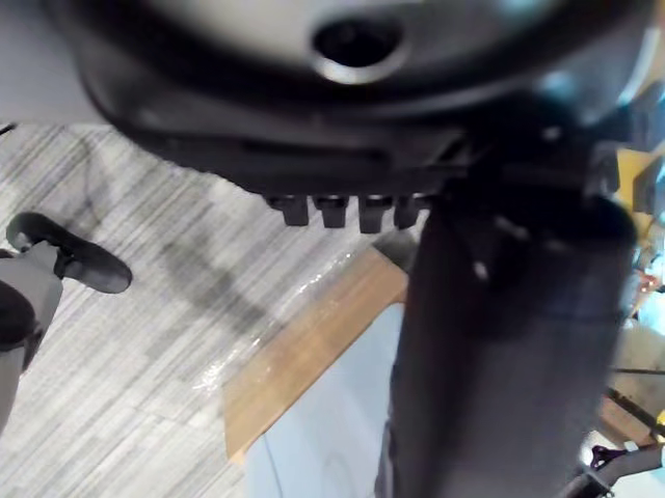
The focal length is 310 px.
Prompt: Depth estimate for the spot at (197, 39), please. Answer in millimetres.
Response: Close to 39 millimetres.

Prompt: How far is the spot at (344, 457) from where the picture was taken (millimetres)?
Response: Roughly 490 millimetres from the viewpoint.

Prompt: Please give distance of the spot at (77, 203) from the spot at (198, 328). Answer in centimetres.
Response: Roughly 32.8 centimetres in a straight line.

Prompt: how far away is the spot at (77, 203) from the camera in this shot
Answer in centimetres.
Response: It's about 51.5 centimetres away.

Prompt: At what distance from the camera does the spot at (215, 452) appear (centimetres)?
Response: Maybe 91.7 centimetres.

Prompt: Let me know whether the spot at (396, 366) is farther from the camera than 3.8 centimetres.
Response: yes

